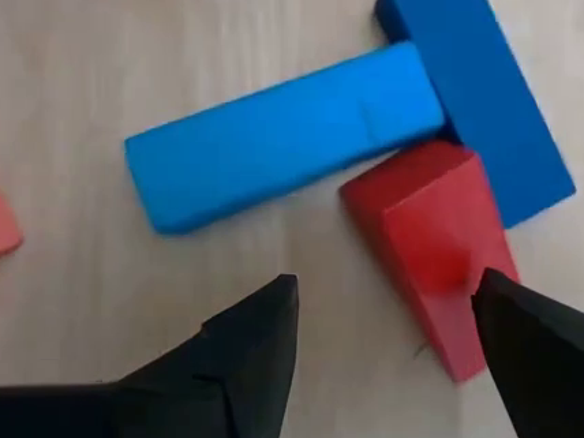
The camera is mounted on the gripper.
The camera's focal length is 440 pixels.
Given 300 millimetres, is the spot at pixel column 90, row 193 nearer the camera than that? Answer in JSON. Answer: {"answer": true}
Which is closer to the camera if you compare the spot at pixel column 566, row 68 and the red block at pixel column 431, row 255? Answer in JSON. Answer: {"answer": "red block at pixel column 431, row 255"}
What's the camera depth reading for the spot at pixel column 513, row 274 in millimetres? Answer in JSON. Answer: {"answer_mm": 110}
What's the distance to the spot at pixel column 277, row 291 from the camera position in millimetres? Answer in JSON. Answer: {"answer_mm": 94}
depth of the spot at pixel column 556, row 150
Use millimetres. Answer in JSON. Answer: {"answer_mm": 109}
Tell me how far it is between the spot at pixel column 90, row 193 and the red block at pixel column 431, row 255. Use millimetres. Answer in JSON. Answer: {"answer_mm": 87}
